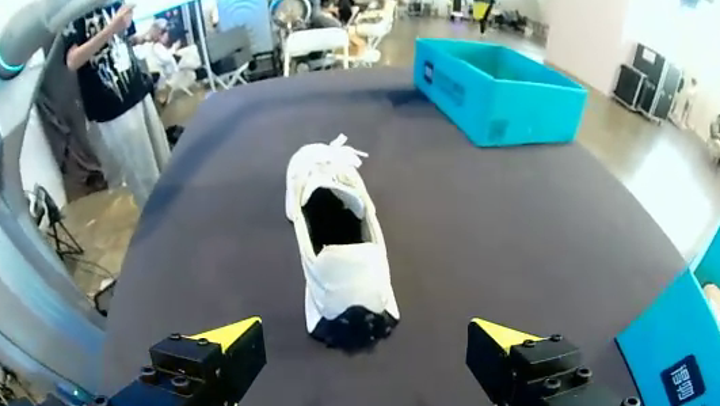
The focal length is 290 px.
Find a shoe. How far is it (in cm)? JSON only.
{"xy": [353, 312], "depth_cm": 20.9}
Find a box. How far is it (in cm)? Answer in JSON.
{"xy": [506, 99], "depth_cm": 43.6}
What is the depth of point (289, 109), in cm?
64.5
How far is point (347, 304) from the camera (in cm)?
20.7
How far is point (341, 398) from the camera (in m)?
0.223
